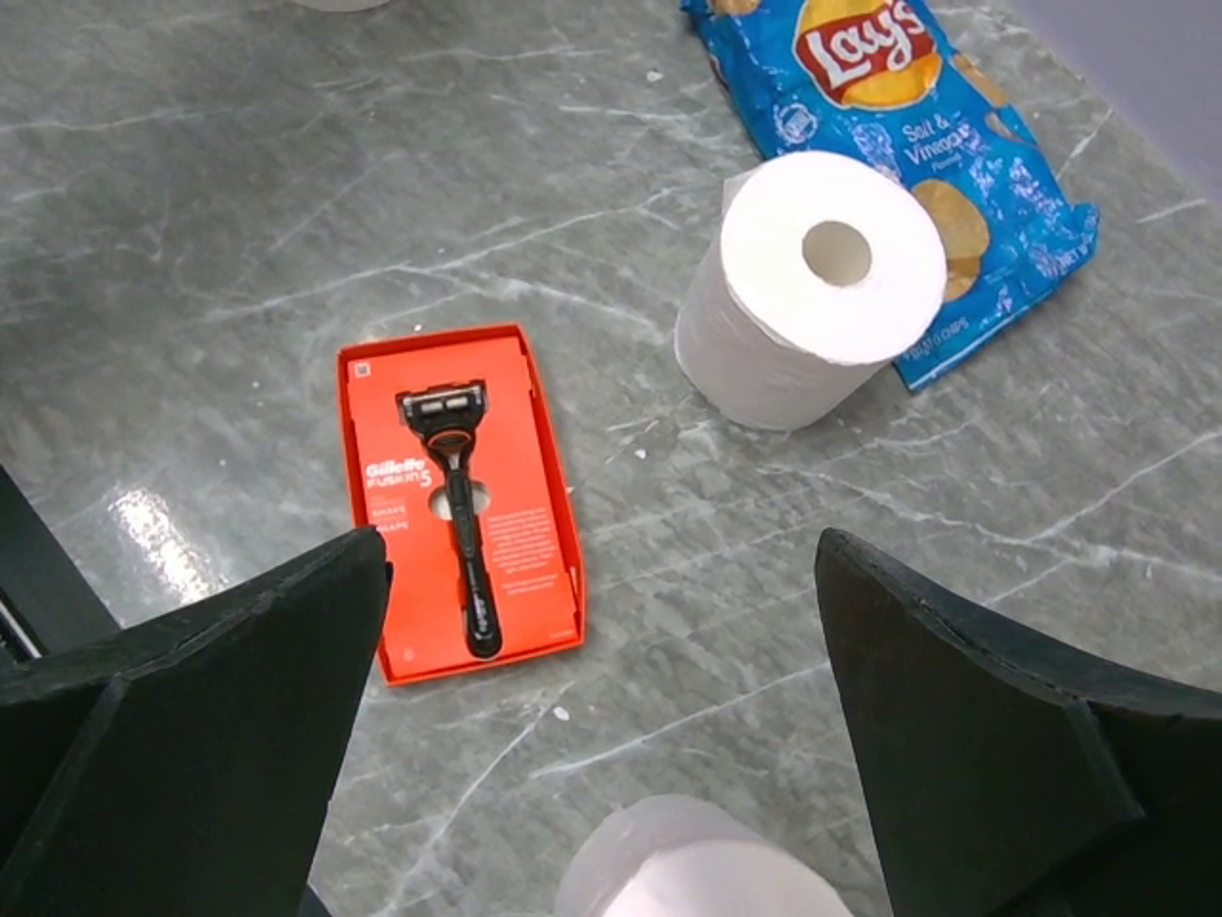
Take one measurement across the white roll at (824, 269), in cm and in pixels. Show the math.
Actual size ≈ 14.3 cm
Endpoints: (766, 428), (863, 165)
Size in pixels = √((863 - 766)² + (428 - 165)²) = 280 px
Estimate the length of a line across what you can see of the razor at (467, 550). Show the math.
Actual size ≈ 14.0 cm
Endpoints: (441, 386), (484, 658)
Size in pixels = √((484 - 441)² + (658 - 386)²) = 275 px
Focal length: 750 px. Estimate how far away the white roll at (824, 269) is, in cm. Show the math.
Distance from the camera = focal length × actual size / size in pixels = 750 × 14.3 / 280 = 38.3 cm
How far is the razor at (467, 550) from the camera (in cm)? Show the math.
Distance from the camera = focal length × actual size / size in pixels = 750 × 14.0 / 275 = 38.2 cm
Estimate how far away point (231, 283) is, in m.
0.409
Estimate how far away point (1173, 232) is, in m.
0.521
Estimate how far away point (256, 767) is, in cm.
9.8
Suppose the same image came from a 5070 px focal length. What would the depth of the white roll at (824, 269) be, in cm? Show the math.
Distance from the camera = focal length × actual size / size in pixels = 5070 × 14.3 / 280 = 258.9 cm
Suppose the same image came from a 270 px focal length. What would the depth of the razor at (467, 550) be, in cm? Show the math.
Distance from the camera = focal length × actual size / size in pixels = 270 × 14.0 / 275 = 13.7 cm
